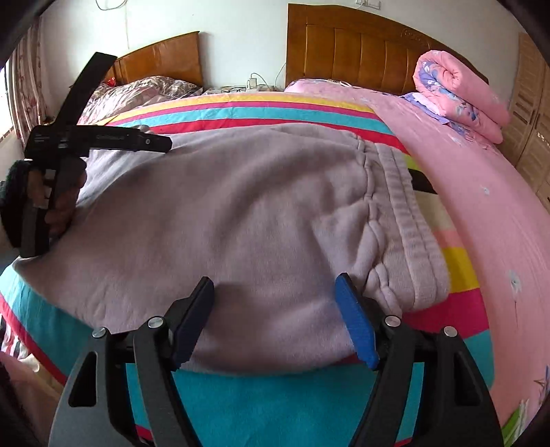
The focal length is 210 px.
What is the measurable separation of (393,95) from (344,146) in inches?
51.85

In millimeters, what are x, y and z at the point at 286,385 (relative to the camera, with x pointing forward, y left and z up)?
(97, -6, -90)

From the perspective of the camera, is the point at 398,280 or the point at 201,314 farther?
the point at 398,280

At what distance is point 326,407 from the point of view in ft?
0.28

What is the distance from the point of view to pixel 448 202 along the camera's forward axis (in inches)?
14.13

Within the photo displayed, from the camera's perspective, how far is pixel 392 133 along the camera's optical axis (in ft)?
1.04

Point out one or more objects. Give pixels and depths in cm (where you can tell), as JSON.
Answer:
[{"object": "flat pants", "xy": [223, 213], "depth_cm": 14.3}, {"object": "bed", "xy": [464, 165]}]

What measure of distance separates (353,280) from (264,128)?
17.6cm

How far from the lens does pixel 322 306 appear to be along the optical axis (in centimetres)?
10.9

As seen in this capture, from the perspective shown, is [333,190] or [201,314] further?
[333,190]

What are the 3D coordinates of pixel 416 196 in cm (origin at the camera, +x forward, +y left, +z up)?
(19.9, -15.6, 3.4)

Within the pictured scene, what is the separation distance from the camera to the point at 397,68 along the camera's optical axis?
0.96 meters

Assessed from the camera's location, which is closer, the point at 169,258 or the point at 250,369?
the point at 250,369

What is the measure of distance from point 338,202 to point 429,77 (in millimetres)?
1404

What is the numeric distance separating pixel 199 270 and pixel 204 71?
167.2 cm

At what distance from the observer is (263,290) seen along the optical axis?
0.12 m

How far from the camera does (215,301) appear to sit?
0.11 meters

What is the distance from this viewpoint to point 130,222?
0.469ft
